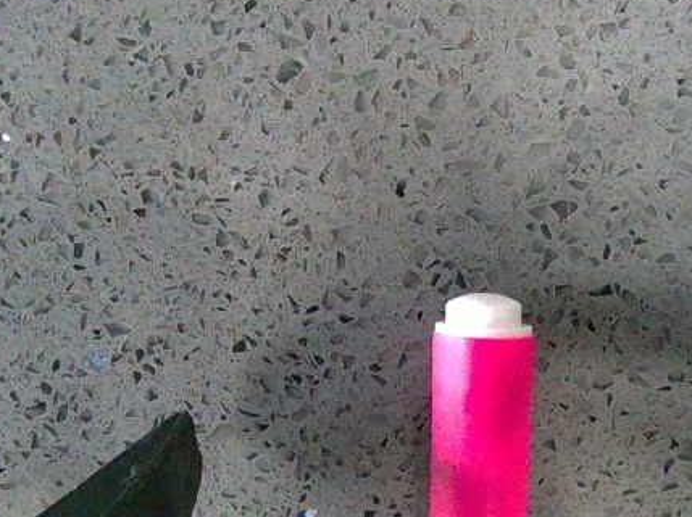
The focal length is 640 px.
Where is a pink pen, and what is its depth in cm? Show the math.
Location: (481, 340)
Endpoints: (432, 482), (530, 484)
Size in the image = √((530 - 432)² + (484 - 482)²) = 98 px
Actual size ≈ 1.5 cm
Distance = focal length × actual size / size in the image = 640 × 1.5 / 98 = 9.8 cm
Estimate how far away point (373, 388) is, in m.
0.11
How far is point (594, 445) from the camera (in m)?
0.10
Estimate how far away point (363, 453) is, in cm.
10.7
